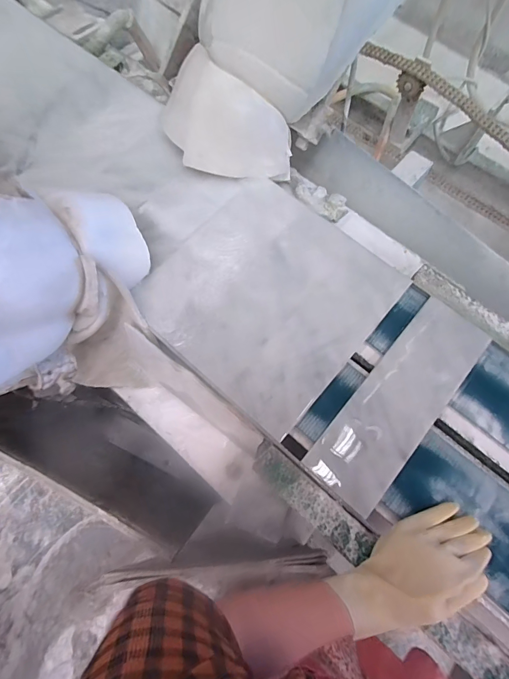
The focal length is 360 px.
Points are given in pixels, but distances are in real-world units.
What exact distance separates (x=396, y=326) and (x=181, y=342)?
30.5 centimetres

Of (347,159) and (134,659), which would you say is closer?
(134,659)

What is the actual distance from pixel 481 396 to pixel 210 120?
0.535 metres

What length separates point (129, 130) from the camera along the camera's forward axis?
613mm

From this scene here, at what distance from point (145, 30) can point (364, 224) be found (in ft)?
2.377

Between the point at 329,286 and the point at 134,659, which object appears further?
the point at 329,286

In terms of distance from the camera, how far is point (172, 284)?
53.2 centimetres

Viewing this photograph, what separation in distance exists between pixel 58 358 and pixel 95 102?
1.531 feet

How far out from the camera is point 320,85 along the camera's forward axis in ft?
1.752

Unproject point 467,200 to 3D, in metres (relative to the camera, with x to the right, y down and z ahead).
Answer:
(0.713, -0.465, 1.207)

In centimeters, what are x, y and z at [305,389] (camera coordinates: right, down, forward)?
(6.8, 6.7, 48.1)

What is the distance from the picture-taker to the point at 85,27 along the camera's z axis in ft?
2.566

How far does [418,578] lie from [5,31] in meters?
1.130

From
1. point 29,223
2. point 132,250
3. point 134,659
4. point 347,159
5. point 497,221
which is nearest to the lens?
point 134,659

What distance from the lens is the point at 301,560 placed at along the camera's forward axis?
0.493 m

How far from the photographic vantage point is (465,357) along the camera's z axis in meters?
0.493

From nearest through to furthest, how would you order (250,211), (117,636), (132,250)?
(117,636) < (132,250) < (250,211)

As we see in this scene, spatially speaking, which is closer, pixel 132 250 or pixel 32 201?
pixel 32 201

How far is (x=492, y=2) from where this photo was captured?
1237mm

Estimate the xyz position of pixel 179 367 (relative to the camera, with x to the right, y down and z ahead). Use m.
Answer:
(-0.102, 0.038, 0.491)

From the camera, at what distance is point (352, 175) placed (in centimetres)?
68.4

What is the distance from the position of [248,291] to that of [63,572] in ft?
3.632

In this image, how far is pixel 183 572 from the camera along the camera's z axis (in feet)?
1.603
